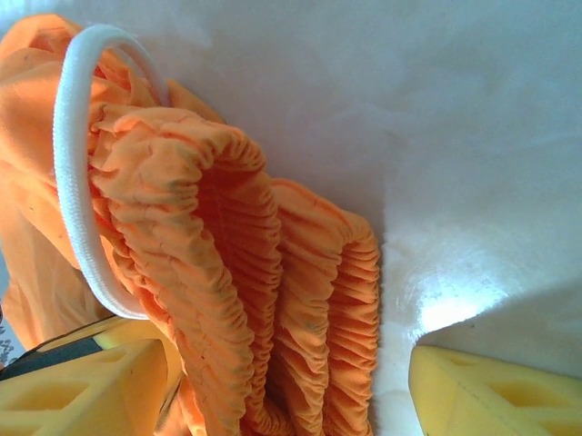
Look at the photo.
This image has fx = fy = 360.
Where should a robot be, right or left of the white drawstring at pixel (68, 182), to push it away from the side edge of the picture it's nearest?
left

Scanning sideways across the image, starting from which edge, right or left, would the white drawstring at pixel (68, 182) turn up later?
right

If a waterline drawn on the image rose steadily from its bottom edge, which of the gathered waistband at pixel (274, 301) or the white drawstring at pixel (68, 182) would it reach first?
the gathered waistband

If the photo is rotated 90 degrees clockwise, which ends up farther right: the gathered waistband at pixel (274, 301) or the white drawstring at pixel (68, 182)?
the white drawstring

